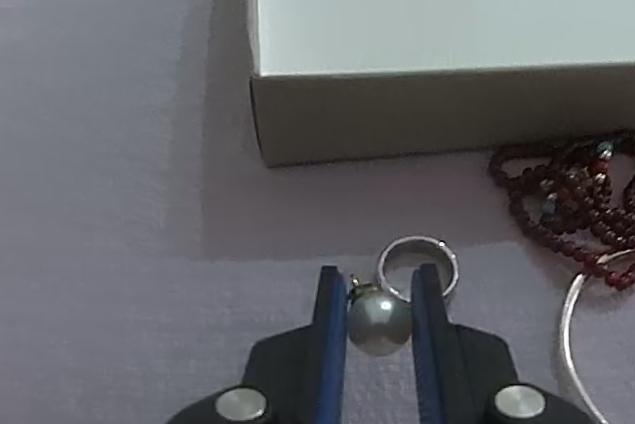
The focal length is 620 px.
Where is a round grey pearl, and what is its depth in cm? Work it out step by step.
Location: (378, 321)
Endpoints: (380, 287), (380, 355)
Span in pixels = 355 - 287 = 68 px
Real span ≈ 1.4 cm
Depth = focal length × real span / span in pixels = 620 × 1.4 / 68 = 12.8 cm
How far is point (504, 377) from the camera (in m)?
0.082
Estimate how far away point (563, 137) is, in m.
0.193
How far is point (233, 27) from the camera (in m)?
0.236
